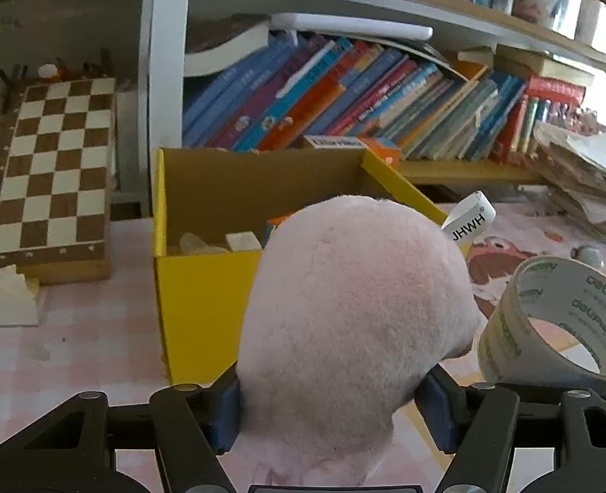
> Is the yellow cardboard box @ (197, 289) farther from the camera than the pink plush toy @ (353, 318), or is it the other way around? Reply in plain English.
The yellow cardboard box is deeper.
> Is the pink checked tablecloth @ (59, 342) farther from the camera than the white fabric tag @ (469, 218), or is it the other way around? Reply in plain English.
The pink checked tablecloth is deeper.
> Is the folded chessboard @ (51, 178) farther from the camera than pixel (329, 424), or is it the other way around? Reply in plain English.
The folded chessboard @ (51, 178) is deeper.
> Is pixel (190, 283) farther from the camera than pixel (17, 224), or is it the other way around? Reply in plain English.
Pixel (17, 224) is deeper.
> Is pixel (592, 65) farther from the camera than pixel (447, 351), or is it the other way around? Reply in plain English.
Pixel (592, 65) is deeper.
